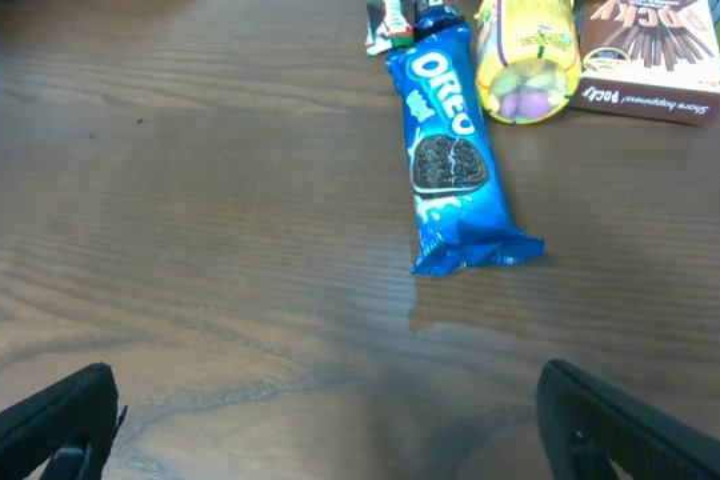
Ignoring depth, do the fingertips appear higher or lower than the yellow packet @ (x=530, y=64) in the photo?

In the photo, the fingertips appear lower than the yellow packet @ (x=530, y=64).

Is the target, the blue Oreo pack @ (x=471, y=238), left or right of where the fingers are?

Confirmed: right.

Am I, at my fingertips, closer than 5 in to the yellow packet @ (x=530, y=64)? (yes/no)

No.

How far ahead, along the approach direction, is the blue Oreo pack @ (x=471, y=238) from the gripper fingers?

Still 107 mm.

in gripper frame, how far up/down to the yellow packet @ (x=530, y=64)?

You'd move 60 mm up.

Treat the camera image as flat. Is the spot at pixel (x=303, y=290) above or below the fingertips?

In the camera image, the spot at pixel (x=303, y=290) is above the fingertips.

